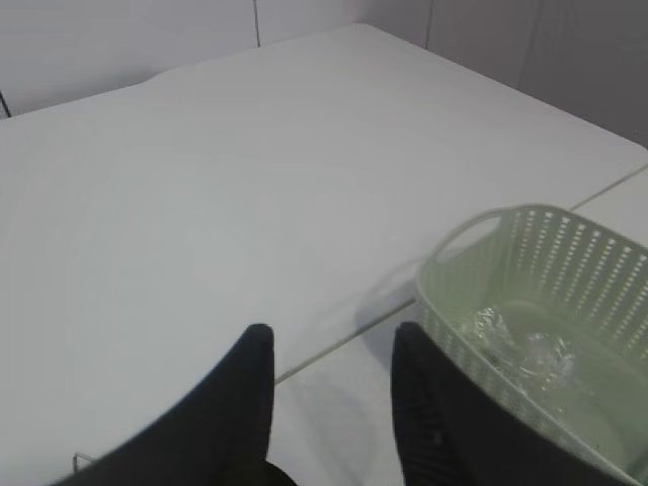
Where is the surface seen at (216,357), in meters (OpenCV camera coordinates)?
(-0.086, 0.104, 0.396)

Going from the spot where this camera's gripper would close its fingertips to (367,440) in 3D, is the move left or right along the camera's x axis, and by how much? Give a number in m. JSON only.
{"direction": "right", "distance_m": 0.027}

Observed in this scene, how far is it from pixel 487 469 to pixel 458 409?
17 millimetres

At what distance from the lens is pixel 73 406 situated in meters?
0.37

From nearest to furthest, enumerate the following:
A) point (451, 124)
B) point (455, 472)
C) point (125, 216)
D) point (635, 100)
1. point (455, 472)
2. point (125, 216)
3. point (451, 124)
4. point (635, 100)

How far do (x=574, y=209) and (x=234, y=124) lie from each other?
43.6cm

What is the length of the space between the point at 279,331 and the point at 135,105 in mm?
476

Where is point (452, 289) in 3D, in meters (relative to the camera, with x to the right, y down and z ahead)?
(0.097, 0.048, 0.379)

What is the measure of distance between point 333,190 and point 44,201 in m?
0.32

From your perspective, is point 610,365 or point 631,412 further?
point 610,365

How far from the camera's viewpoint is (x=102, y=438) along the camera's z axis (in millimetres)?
348

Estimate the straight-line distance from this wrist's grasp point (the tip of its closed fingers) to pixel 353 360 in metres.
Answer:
0.28

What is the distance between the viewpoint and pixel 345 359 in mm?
391

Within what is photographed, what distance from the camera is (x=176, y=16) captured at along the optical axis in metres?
0.79

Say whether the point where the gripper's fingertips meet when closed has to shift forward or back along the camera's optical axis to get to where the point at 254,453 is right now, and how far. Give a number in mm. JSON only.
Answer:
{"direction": "back", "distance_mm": 26}

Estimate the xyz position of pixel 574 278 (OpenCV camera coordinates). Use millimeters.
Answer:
(197, 41, 395)

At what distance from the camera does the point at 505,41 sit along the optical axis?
127.6 centimetres

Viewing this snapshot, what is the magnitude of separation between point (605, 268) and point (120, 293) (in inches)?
15.78

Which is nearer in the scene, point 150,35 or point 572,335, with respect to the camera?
point 572,335

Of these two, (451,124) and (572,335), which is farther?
(451,124)

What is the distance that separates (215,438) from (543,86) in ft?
4.77

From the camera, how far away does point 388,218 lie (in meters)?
0.53

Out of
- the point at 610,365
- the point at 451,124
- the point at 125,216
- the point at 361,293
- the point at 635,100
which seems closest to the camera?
the point at 610,365

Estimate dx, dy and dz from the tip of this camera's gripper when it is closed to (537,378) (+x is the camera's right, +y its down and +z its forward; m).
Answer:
(0.141, 0.071, 0.218)

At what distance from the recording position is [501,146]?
629 mm

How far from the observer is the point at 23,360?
0.40m

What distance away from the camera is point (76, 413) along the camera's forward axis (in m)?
0.36
